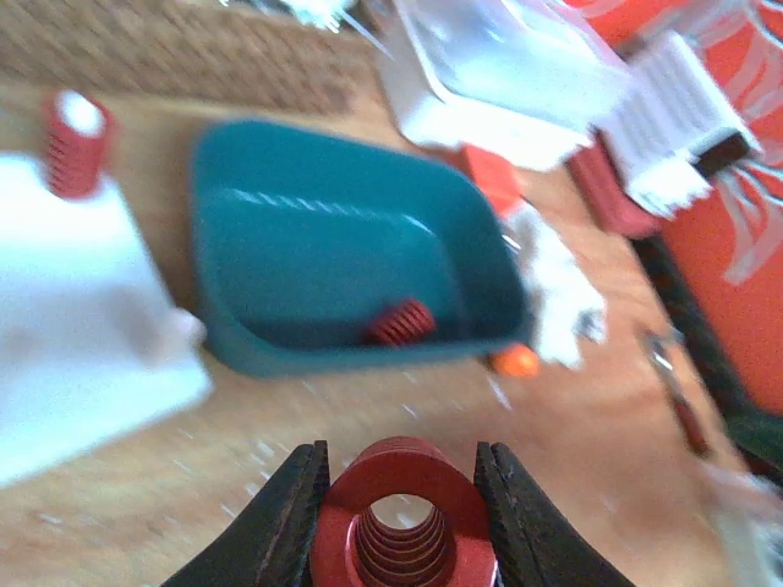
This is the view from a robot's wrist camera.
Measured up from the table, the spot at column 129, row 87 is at 16 mm.
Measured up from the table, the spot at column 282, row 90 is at 35 mm.
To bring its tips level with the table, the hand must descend 194 mm.
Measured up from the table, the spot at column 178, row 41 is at 58 mm.
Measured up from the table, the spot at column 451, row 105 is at 66 mm.
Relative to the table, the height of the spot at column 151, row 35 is 58 mm.
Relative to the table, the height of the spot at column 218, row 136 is 63 mm.
